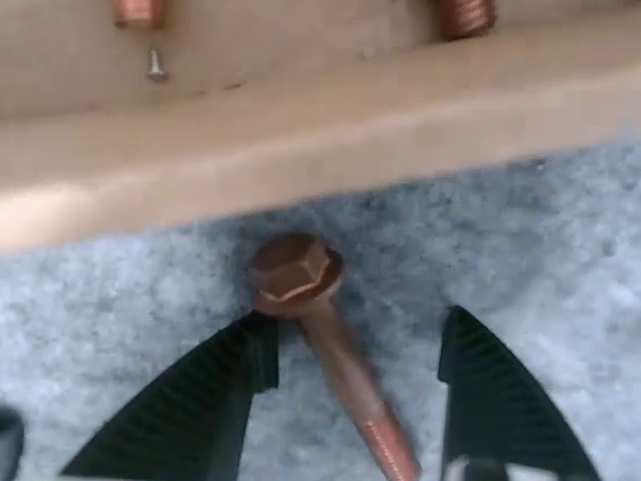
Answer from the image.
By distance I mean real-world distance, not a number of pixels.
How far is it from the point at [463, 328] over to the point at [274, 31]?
7.3 cm
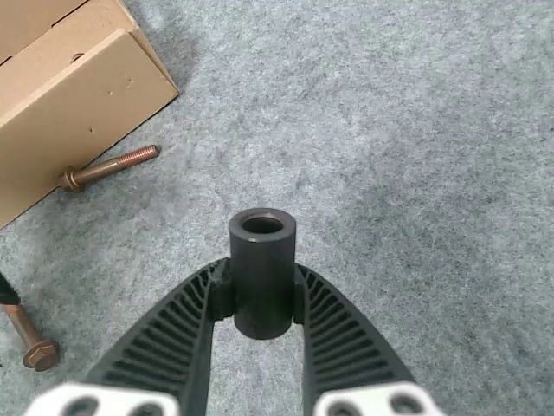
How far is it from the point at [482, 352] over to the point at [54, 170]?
30.4 cm
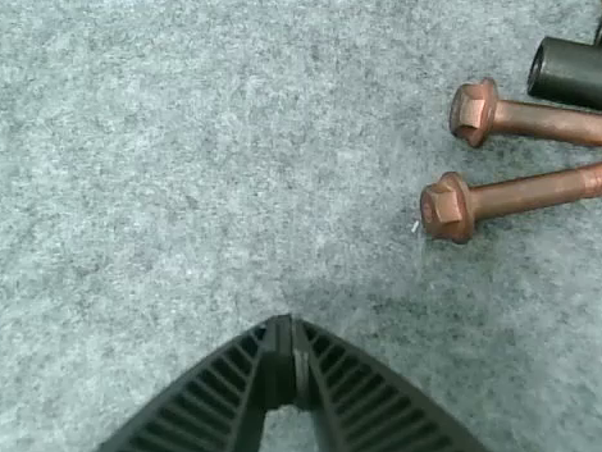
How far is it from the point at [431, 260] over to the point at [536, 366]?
4.0 cm
